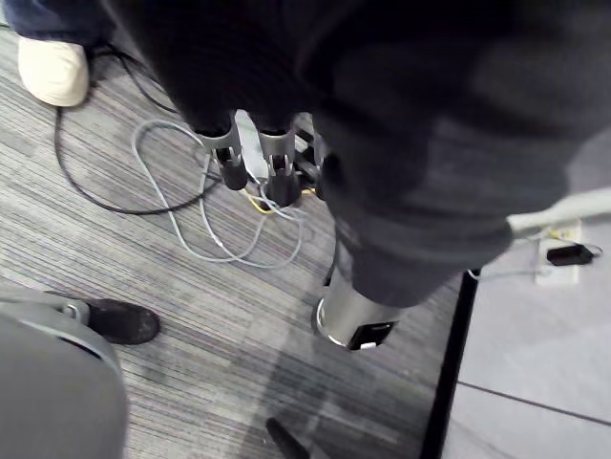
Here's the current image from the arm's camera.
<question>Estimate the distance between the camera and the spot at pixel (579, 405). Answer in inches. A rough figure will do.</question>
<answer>about 22 inches</answer>
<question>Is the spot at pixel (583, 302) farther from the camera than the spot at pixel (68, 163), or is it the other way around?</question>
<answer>the spot at pixel (583, 302)</answer>
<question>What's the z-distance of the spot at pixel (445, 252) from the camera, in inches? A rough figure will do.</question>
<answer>about 3 inches</answer>
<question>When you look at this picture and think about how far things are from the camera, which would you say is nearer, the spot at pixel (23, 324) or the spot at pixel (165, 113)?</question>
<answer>the spot at pixel (23, 324)</answer>
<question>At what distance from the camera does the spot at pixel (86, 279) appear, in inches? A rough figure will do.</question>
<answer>about 20 inches</answer>
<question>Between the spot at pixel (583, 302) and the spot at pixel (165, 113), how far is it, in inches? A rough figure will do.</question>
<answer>about 38 inches</answer>
